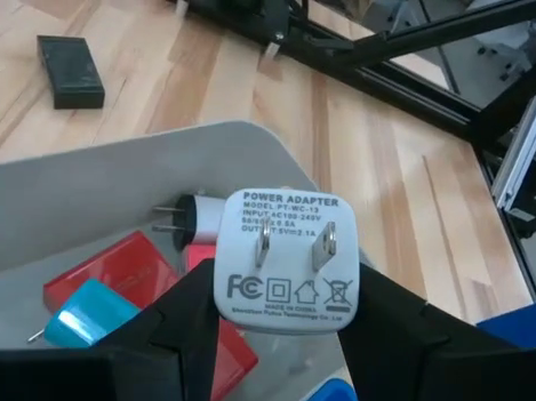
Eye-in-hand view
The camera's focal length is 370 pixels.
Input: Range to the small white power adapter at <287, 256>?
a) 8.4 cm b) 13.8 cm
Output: a
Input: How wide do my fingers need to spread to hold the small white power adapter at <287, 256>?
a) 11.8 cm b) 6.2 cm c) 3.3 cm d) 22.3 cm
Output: c
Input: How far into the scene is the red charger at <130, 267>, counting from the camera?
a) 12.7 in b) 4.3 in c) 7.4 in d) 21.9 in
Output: c
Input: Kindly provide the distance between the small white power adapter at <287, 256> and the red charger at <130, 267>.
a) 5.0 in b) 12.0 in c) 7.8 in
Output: a
